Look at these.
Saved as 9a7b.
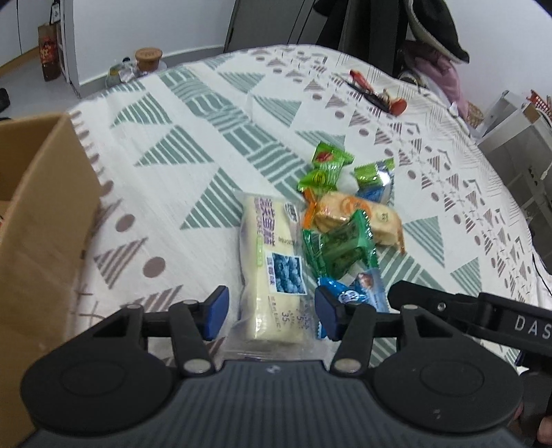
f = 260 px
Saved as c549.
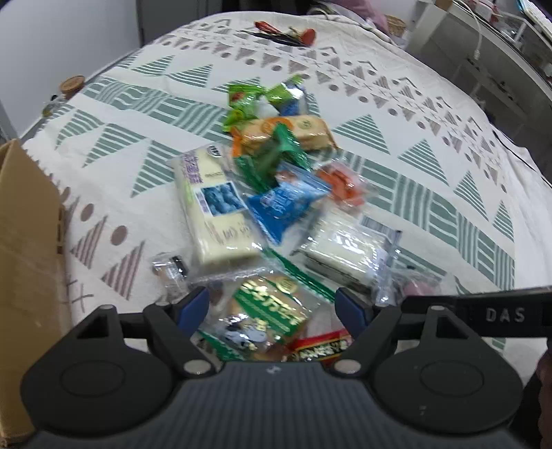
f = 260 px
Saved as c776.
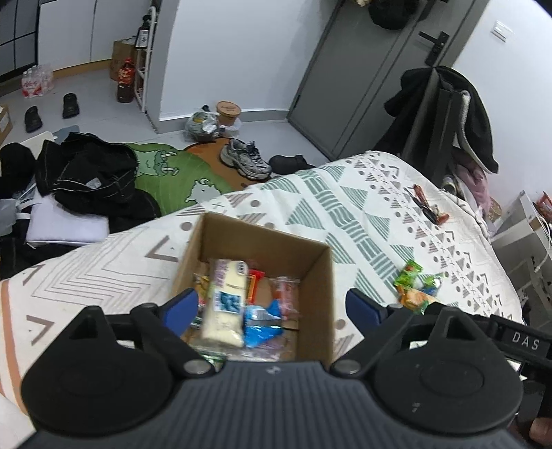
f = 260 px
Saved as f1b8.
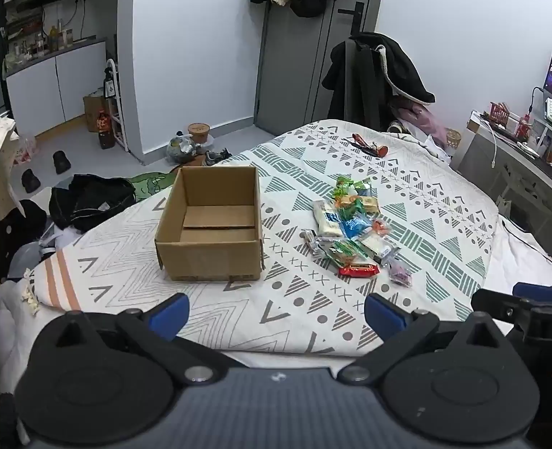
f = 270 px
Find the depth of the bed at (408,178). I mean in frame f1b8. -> 0.736 m.
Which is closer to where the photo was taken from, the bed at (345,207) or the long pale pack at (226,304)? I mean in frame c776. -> The long pale pack.
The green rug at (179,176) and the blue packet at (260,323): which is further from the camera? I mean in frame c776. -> The green rug.
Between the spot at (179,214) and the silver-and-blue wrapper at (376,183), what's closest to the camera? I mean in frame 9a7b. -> The spot at (179,214).
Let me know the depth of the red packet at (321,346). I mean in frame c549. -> 0.145 m.
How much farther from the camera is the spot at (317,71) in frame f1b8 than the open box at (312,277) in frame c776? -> 1.133 m.
